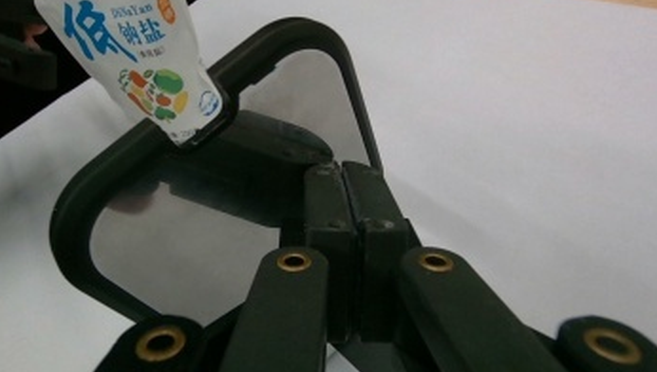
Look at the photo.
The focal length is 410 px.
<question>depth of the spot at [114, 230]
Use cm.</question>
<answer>Maybe 11.5 centimetres.</answer>
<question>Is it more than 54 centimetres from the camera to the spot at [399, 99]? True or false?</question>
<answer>false</answer>
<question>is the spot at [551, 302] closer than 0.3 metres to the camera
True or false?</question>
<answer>true</answer>
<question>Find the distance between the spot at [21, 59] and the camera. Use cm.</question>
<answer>25.6 centimetres from the camera.</answer>
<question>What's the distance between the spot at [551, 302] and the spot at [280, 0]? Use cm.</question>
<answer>~39.0 centimetres</answer>
